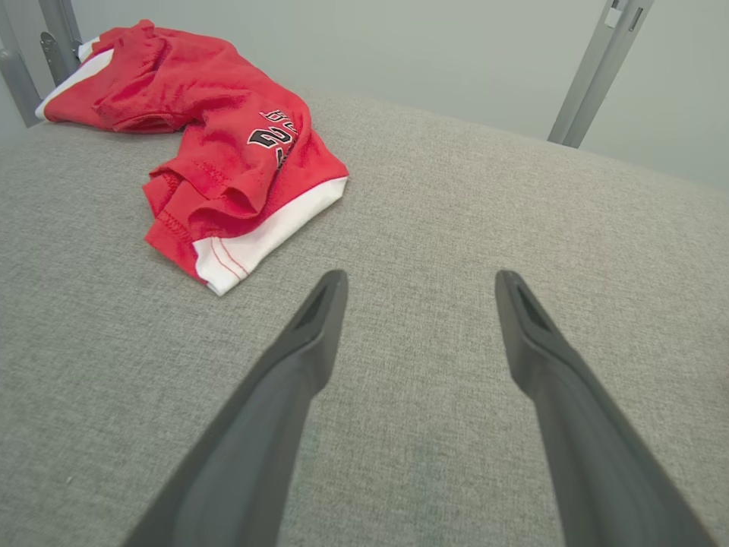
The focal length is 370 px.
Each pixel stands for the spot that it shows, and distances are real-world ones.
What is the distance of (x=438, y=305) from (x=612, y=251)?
145 millimetres

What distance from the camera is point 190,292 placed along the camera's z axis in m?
0.19

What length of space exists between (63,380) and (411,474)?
148 mm

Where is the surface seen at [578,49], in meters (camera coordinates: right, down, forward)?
(0.359, -0.380, 0.567)

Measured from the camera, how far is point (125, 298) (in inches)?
7.44

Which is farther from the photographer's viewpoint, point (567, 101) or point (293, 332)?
point (567, 101)

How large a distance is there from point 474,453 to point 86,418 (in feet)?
0.51

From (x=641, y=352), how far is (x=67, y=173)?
1.206ft

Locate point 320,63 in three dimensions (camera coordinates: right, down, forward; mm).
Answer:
(-83, -397, 698)

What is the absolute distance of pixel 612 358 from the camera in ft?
0.60

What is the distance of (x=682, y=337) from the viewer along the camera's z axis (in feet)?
0.64

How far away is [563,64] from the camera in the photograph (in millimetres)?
587

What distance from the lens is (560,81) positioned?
605 millimetres

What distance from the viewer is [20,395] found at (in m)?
0.16

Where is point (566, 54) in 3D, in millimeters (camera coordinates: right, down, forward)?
(343, -374, 575)

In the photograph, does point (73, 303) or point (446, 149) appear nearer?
point (73, 303)

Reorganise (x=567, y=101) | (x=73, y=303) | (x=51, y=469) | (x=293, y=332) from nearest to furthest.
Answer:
(x=293, y=332)
(x=51, y=469)
(x=73, y=303)
(x=567, y=101)

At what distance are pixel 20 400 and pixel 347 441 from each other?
0.13m

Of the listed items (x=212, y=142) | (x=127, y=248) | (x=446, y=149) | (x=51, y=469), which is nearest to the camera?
(x=51, y=469)

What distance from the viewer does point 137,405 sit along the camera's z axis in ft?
0.52

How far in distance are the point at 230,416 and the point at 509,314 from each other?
64mm

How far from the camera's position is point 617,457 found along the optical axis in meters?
0.05

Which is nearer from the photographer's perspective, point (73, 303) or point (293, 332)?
point (293, 332)
